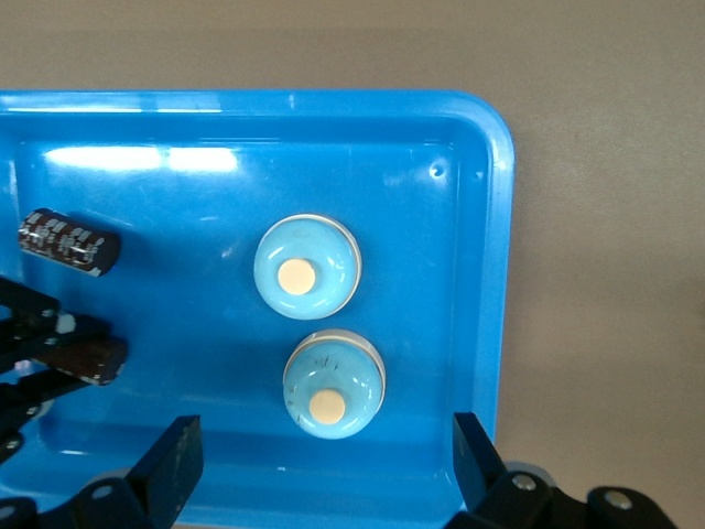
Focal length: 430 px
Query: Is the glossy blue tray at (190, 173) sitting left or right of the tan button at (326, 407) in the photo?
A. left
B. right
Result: A
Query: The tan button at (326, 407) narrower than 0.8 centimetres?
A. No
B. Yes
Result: A
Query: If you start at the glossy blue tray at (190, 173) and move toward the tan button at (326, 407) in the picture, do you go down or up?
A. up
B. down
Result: B
